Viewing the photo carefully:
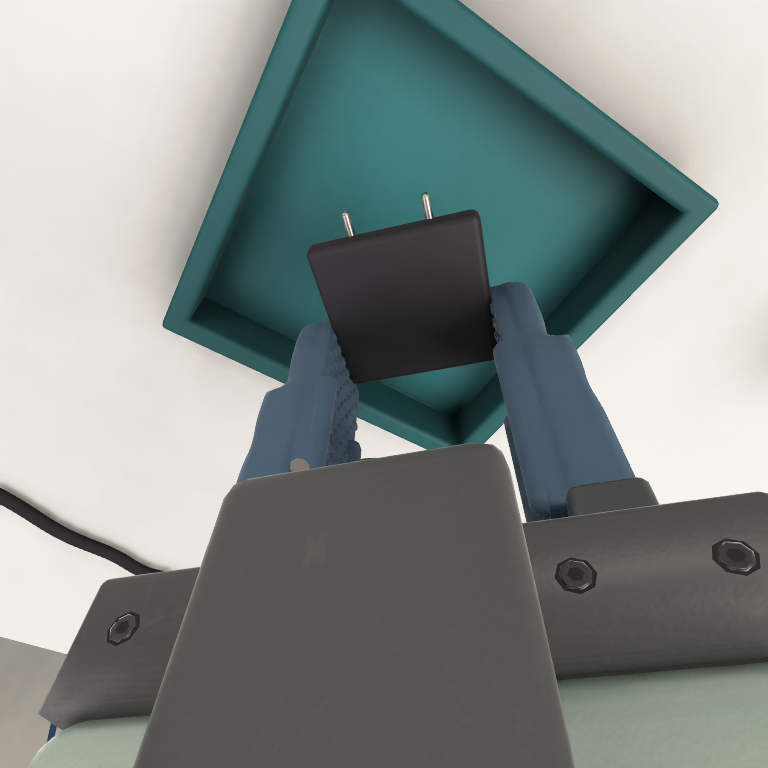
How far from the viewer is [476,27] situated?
13.3 cm

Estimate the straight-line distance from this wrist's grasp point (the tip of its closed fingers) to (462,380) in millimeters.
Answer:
71

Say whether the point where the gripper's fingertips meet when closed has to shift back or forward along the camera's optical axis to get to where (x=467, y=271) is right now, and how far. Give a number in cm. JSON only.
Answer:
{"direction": "back", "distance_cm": 2.1}

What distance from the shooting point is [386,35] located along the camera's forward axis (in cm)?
15.2

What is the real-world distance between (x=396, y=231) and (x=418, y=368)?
0.135 ft

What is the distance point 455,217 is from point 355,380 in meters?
0.055

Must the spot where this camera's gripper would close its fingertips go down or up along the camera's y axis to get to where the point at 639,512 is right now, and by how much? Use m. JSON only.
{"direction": "down", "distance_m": 0.028}

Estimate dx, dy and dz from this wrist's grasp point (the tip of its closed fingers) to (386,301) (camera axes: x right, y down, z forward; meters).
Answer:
(-0.010, -0.010, -0.015)

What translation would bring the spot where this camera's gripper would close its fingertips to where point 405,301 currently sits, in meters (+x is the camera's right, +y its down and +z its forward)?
(-0.005, -0.010, -0.016)

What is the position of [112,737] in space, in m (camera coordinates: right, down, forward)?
(-0.032, 0.041, 0.063)

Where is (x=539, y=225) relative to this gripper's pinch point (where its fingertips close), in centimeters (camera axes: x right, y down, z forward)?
(4.3, -4.2, 2.6)

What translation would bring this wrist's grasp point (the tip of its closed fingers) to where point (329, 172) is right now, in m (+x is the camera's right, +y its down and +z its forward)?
(-0.028, -0.057, 0.017)

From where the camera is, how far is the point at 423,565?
0.046 m

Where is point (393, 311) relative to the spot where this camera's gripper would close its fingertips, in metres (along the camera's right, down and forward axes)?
(-0.008, -0.008, -0.014)

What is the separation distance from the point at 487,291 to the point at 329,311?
0.138 ft

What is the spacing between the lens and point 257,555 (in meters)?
0.051

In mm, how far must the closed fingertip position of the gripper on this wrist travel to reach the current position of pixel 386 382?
70

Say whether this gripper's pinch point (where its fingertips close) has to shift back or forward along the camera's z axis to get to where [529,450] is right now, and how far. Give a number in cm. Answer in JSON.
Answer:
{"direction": "back", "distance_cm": 6.1}

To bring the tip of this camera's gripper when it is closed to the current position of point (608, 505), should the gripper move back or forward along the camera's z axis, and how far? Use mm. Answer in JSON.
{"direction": "back", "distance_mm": 77}

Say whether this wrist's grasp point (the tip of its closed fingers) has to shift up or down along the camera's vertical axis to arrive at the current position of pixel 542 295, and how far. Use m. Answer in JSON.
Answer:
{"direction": "up", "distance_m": 0.021}
